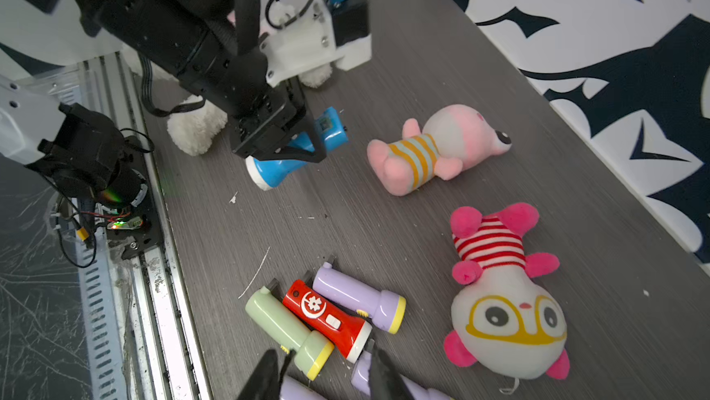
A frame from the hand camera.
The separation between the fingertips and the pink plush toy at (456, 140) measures 36.7 cm.
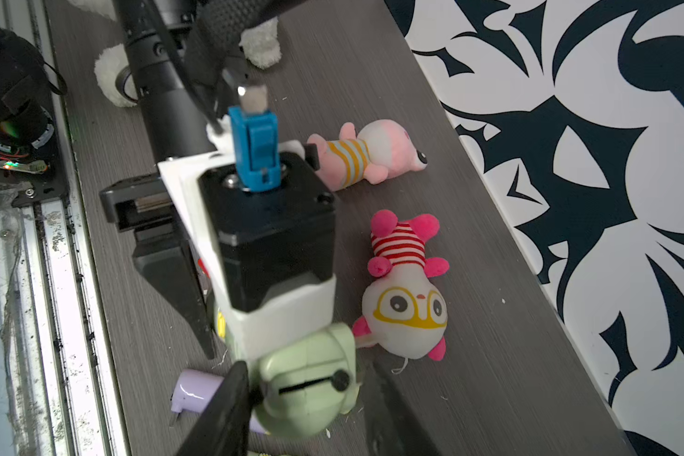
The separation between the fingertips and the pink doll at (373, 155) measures 43.4 cm.
